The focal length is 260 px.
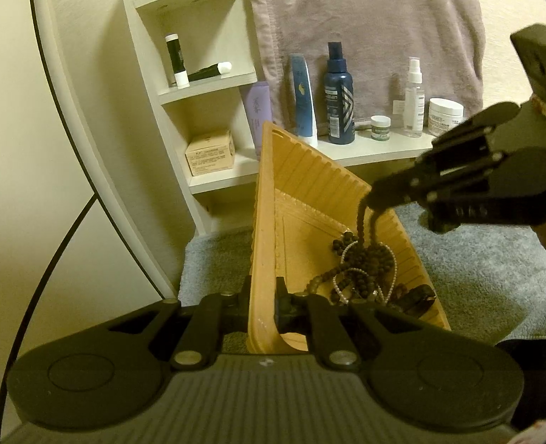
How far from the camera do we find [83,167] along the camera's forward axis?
33.6cm

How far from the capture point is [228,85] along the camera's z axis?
265 mm

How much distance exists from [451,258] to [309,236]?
20.3 cm

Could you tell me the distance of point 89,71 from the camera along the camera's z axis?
287 mm

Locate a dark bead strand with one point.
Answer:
(360, 224)

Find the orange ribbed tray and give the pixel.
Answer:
[273,220]

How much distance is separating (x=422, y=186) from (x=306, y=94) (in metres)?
0.23

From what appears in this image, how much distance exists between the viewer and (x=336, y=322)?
0.251ft

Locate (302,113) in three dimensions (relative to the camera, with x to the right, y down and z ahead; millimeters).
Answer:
(41, -149, 339)

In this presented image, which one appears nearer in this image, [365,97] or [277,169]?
[277,169]

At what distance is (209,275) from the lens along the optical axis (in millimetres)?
340

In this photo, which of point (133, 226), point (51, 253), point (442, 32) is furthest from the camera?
point (133, 226)

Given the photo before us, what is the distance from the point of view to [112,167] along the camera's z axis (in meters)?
0.39

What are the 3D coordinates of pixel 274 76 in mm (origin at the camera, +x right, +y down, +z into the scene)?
(3, -204, 332)

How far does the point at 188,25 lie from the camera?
279 millimetres

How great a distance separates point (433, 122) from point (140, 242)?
1.885ft

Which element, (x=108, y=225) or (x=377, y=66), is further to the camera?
(x=108, y=225)

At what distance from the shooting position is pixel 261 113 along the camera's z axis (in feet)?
1.06

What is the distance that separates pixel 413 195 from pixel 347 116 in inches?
8.89
